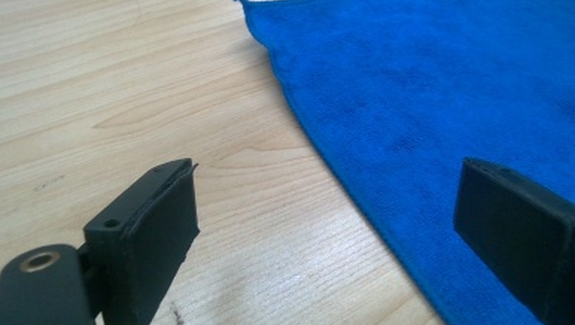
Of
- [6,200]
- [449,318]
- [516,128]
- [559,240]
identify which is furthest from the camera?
[516,128]

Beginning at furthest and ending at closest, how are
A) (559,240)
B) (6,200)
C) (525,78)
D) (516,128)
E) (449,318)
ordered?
(525,78), (516,128), (6,200), (449,318), (559,240)

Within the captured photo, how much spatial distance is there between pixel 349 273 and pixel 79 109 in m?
0.17

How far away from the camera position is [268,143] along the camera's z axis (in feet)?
0.59

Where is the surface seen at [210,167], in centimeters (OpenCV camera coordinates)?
(-4.0, 0.3, 17.0)

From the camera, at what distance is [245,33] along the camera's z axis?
0.753 feet

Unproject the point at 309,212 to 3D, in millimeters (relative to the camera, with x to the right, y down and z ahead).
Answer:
(11, 24, 158)

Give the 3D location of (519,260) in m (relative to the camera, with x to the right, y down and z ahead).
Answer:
(0.053, 0.022, 0.073)

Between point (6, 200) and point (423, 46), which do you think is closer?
point (6, 200)

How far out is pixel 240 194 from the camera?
0.16 meters

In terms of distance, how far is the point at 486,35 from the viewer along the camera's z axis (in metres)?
0.24

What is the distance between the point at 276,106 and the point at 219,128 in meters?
0.04

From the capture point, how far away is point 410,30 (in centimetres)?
23.6

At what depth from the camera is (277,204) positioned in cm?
16.0

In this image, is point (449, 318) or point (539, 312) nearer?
point (539, 312)

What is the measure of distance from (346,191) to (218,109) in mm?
89

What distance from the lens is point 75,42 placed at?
22.0cm

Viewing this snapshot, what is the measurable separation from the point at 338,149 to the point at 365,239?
0.05 m

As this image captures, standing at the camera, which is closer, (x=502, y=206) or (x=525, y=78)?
(x=502, y=206)

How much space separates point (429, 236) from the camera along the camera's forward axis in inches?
6.02

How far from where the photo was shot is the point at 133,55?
21.4 cm

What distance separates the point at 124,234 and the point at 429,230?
0.14 m

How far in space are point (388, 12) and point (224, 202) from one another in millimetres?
194
